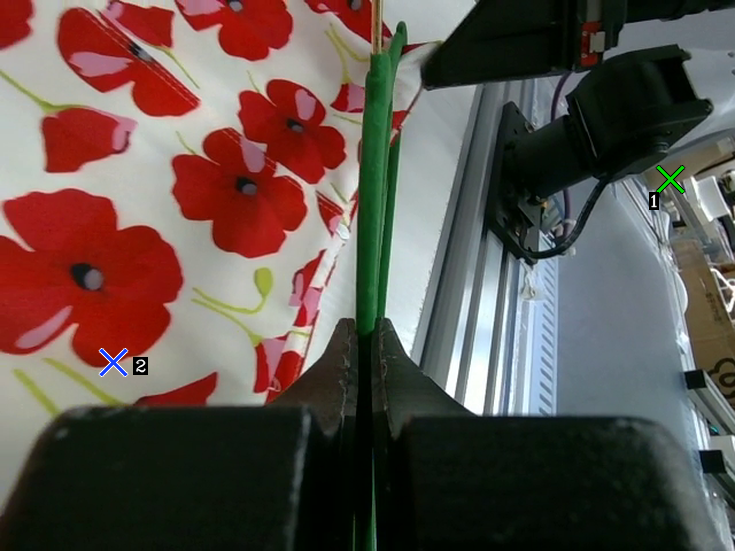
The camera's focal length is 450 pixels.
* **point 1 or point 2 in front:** point 2
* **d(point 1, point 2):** 1286 millimeters
